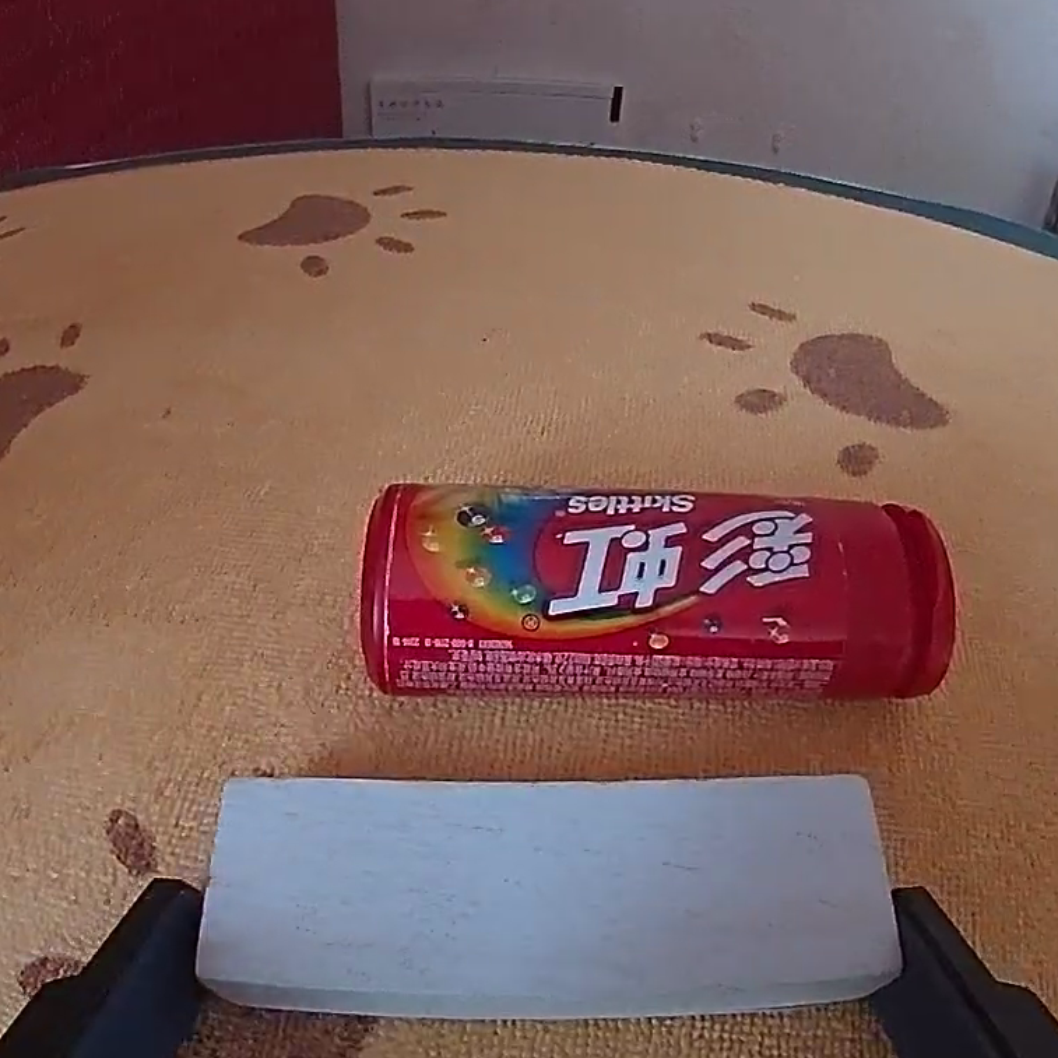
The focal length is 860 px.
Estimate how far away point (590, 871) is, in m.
0.107
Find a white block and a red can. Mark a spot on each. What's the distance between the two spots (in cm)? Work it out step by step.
White block: at (351, 897), depth ≈ 10.5 cm
Red can: at (654, 594), depth ≈ 12.1 cm
Offset in the image plane ≈ 5.6 cm
Depth offset = 12.1 − 10.5 = 1.6 cm
Distance = √(offset in the image plane² + depth offset²) = √(5.6² + 1.6²) = 5.8 cm
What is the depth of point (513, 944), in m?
0.101
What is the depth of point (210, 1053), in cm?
10.3
